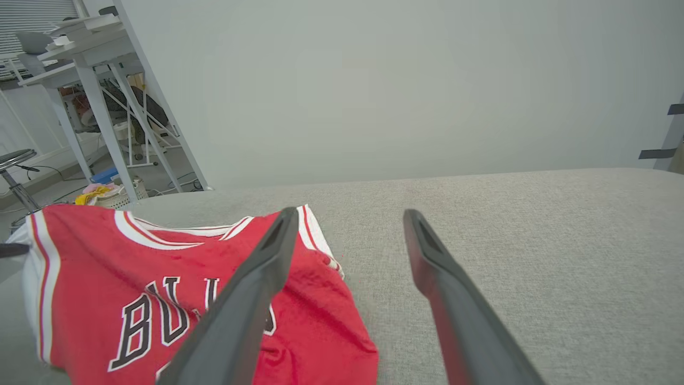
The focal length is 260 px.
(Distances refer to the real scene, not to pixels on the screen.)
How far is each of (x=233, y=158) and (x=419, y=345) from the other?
74.2cm

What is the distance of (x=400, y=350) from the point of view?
0.193 m

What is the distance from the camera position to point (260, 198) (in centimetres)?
45.6

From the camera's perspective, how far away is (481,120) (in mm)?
561

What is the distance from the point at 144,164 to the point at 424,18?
247.7 centimetres

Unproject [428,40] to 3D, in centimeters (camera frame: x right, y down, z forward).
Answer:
(17.1, -29.6, 50.9)

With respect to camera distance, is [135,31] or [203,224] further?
[135,31]

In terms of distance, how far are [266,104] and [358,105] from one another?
0.238 metres

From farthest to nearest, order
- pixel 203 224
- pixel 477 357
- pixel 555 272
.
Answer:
pixel 203 224 → pixel 555 272 → pixel 477 357

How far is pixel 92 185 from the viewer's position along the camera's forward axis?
4.602 ft

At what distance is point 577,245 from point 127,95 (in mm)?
1727

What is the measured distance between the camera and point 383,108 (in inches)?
23.66

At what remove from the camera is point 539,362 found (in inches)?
6.75

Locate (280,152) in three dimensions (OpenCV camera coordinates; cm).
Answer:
(-17.0, -10.6, 73.4)

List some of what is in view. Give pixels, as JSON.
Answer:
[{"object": "stool", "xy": [16, 157]}]

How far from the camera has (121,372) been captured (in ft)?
0.634

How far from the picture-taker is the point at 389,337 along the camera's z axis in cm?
20.2

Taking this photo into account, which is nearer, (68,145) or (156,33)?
(156,33)
